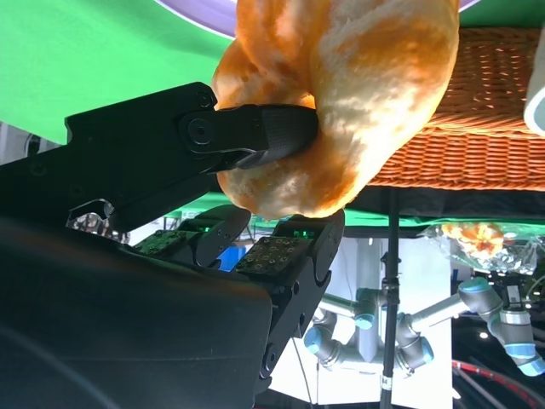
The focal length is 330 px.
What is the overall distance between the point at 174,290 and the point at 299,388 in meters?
2.243

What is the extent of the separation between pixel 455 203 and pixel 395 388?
1411 mm

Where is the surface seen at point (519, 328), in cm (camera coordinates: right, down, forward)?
(72.2, 37.0, 97.3)

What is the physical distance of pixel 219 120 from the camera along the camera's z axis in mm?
82

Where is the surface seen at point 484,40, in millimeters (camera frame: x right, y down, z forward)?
(146, -114, 230)

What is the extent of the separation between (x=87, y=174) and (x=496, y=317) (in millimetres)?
1387

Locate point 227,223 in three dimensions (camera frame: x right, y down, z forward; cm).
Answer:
(-1.9, 0.8, 13.2)

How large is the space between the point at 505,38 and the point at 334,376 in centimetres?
199.2

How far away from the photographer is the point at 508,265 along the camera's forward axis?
33.91 inches

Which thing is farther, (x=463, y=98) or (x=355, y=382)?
(x=355, y=382)

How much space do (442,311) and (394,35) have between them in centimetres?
166.8

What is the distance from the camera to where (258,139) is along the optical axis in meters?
0.089

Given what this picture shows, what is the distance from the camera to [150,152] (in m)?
0.074

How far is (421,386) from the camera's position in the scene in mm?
1778

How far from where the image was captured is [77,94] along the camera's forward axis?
1.117ft

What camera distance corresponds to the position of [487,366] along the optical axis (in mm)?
4776

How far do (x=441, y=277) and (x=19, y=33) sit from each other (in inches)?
78.51

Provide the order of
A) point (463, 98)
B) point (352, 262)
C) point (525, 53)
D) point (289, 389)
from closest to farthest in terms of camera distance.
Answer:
1. point (463, 98)
2. point (525, 53)
3. point (352, 262)
4. point (289, 389)

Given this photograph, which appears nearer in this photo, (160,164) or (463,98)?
(160,164)

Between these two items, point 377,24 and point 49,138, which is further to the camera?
point 49,138

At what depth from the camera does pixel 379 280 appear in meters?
1.589

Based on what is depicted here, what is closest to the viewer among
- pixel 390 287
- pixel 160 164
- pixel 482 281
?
pixel 160 164

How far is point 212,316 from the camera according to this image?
0.066m
